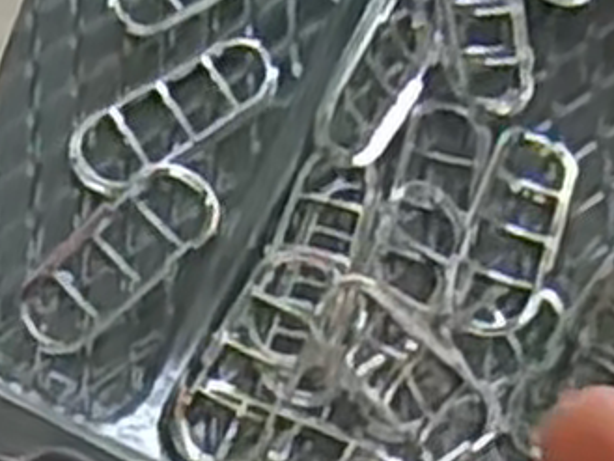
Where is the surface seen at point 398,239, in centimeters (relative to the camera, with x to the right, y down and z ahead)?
(2.1, 0.2, 33.9)

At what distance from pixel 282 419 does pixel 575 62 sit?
116mm

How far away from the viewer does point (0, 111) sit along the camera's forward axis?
0.346 m

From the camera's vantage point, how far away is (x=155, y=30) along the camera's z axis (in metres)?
0.353

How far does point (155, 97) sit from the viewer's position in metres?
0.346

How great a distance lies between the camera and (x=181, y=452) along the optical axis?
1.041 ft

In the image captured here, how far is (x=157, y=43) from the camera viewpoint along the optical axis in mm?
354

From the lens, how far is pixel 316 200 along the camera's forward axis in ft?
1.118

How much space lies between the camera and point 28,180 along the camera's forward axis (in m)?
0.341

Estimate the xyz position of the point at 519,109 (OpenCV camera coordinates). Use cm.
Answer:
(4.9, -2.8, 35.1)

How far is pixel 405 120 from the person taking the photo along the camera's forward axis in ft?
1.128

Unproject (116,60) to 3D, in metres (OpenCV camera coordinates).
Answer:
(-0.046, -0.041, 0.353)

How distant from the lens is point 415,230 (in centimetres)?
34.7

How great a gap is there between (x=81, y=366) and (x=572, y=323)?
4.36 inches

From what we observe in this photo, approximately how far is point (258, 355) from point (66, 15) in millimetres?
97
